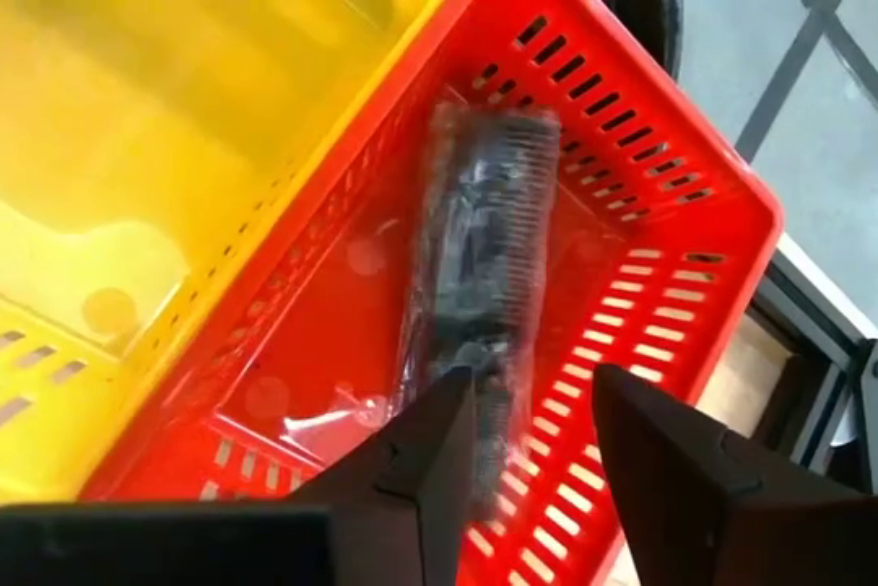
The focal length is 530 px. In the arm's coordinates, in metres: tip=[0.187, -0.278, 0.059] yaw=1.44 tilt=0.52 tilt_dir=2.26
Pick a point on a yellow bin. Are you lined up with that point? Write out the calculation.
Yellow bin: pixel (158, 111)
Spot straight below the gripper: (476, 359)
Error right in the picture ≈ -0.081 m
Error up in the picture ≈ 0.067 m
Picture right, in the arm's axes = (cos(yaw), sin(yaw)) = (cos(1.44), sin(1.44)) = (0.130, 0.991)
Picture up, in the arm's axes = (-sin(yaw), cos(yaw)) = (-0.991, 0.130)
Move = error right × picture right + error up × picture up = -0.081 × (0.130, 0.991) + 0.067 × (-0.991, 0.130) = (-0.077, -0.072) m
Goal = tip + move = (0.187, -0.278) + (-0.077, -0.072) = (0.110, -0.350) m
Distance to move = √((-0.077)² + (-0.072)²) = 0.105 m
Lined up (within 0.02 m)? 0.105 ≥ 0.02, so no
